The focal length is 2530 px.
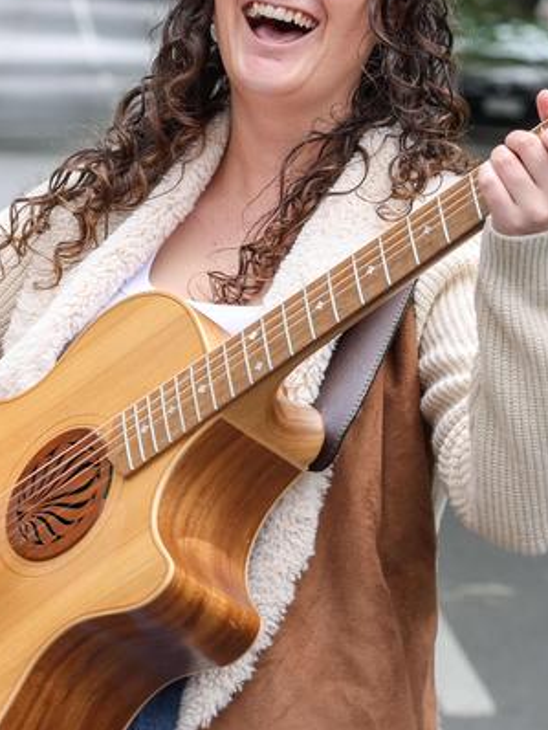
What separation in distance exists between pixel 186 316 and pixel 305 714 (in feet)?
1.24

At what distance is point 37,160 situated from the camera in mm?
21727

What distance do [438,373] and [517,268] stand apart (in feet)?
0.67

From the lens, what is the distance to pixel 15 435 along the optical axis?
97.3 inches

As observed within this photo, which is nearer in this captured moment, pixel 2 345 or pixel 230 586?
pixel 230 586

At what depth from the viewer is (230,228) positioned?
252 cm

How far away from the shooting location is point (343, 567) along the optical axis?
2274 mm

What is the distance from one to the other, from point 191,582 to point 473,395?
0.29 metres

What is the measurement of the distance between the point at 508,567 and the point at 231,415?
5367 mm

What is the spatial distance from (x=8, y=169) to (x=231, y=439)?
18563 mm

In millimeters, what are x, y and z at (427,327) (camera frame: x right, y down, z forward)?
(141, -35, 2321)

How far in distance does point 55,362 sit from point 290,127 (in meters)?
0.33

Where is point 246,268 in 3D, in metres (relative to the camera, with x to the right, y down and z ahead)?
(-0.03, -0.09, 2.42)

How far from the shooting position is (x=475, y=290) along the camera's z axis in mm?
2227

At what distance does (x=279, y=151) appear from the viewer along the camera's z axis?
98.2 inches

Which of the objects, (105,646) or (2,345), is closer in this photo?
(105,646)

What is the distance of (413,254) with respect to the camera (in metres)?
2.16

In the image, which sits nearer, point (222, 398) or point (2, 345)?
point (222, 398)

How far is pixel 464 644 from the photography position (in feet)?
21.3

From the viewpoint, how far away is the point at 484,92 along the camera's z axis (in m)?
27.6

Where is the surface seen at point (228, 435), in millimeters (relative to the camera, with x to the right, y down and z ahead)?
(-40, 62, 2225)
